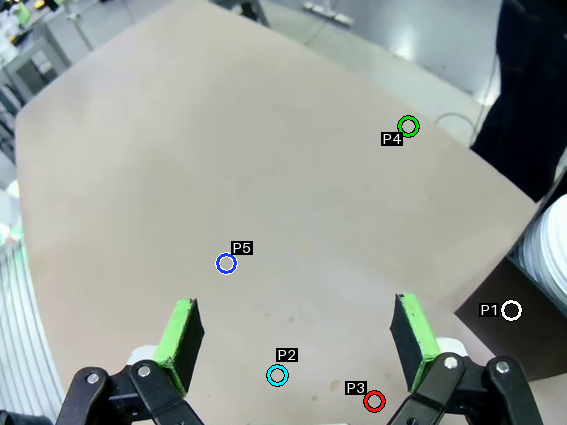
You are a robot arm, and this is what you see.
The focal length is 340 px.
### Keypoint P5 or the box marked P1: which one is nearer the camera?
the box marked P1

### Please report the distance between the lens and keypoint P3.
11.1 inches

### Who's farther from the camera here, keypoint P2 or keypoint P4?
keypoint P4

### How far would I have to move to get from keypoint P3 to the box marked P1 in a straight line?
5.9 inches

